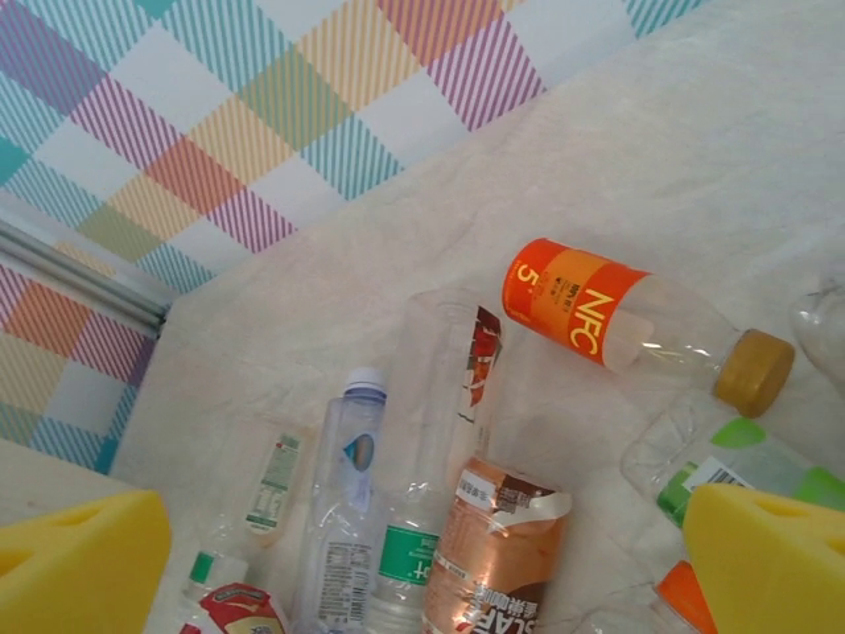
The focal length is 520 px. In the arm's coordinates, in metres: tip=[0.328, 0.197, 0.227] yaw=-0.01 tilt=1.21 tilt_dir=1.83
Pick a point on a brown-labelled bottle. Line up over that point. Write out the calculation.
Brown-labelled bottle: at (499, 548)
Where the gripper would land: (682, 629)
Error right in the image ≈ -0.066 m
Error up in the image ≈ 0.036 m
Image right, in the arm's axes = (cos(yaw), sin(yaw)) = (cos(-0.01), sin(-0.01)) = (1.000, -0.010)
Image up, in the arm's axes = (-sin(yaw), cos(yaw)) = (0.010, 1.000)
Move = error right · image right + error up · image up = -0.066 · (1.000, -0.010) + 0.036 · (0.010, 1.000) = (-0.066, 0.037) m
Goal = tip + move = (0.328, 0.197) + (-0.066, 0.037) = (0.262, 0.234) m
Length of the move = √((-0.066)² + 0.037²) = 0.076 m
Lined up to begin with (within 0.02 m)? 0.076 ≥ 0.02, so no
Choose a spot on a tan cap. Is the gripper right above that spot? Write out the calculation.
Tan cap: at (754, 373)
Where the gripper would land: (682, 629)
Error right in the image ≈ 0.062 m
Error up in the image ≈ 0.094 m
Image right, in the arm's axes = (cos(yaw), sin(yaw)) = (cos(-0.01), sin(-0.01)) = (1.000, -0.010)
Image up, in the arm's axes = (-sin(yaw), cos(yaw)) = (0.010, 1.000)
Move = error right · image right + error up · image up = 0.062 · (1.000, -0.010) + 0.094 · (0.010, 1.000) = (0.063, 0.093) m
Goal = tip + move = (0.328, 0.197) + (0.063, 0.093) = (0.391, 0.290) m
Length of the move = √(0.063² + 0.093²) = 0.112 m
Lined up (within 0.02 m)? 0.112 ≥ 0.02, so no
